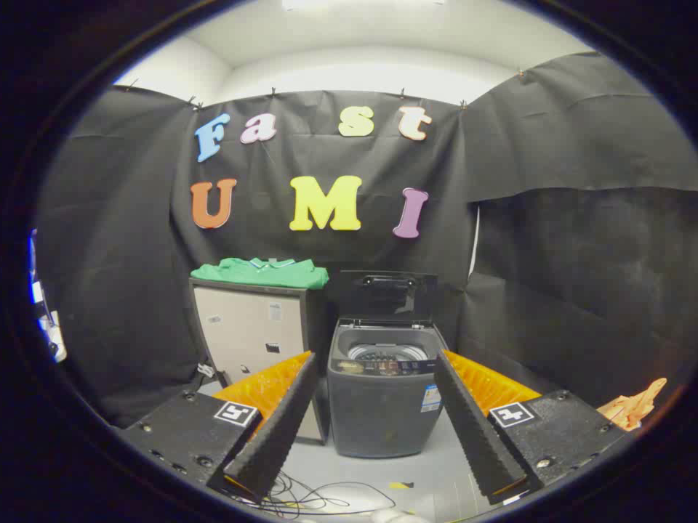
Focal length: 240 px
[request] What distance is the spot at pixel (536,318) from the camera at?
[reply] The camera is 71.2cm from the spot at pixel (536,318).
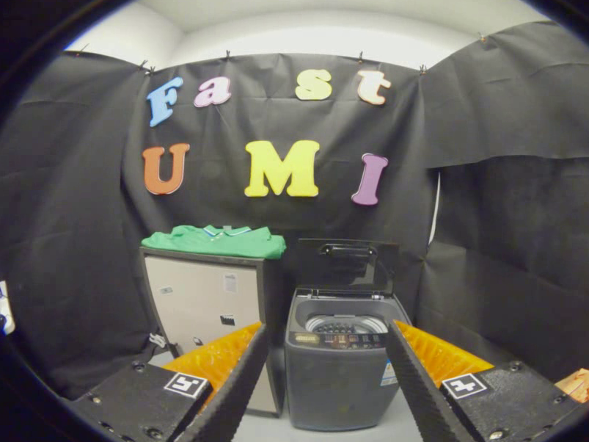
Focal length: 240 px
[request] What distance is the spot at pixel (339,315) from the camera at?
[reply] The camera is 82.3cm from the spot at pixel (339,315).
